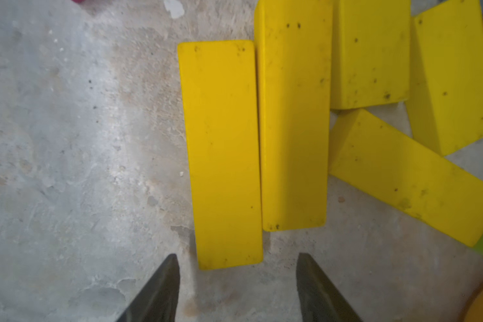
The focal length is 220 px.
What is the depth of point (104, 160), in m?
0.102
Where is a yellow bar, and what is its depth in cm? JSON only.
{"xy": [217, 65], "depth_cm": 8.5}
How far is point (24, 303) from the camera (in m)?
0.106
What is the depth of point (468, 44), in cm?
9.7
